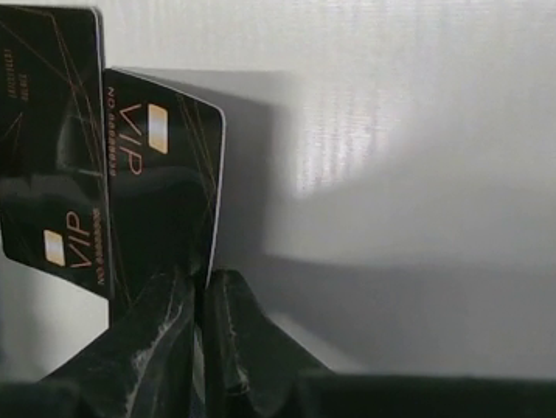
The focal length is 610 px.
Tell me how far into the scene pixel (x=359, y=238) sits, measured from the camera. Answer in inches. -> 5.4in
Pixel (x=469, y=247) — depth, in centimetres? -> 12.6cm
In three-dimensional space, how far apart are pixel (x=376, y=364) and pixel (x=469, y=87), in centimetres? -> 6.6cm
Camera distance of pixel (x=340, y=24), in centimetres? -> 12.5cm
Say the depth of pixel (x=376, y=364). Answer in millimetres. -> 145mm
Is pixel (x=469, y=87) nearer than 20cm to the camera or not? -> yep
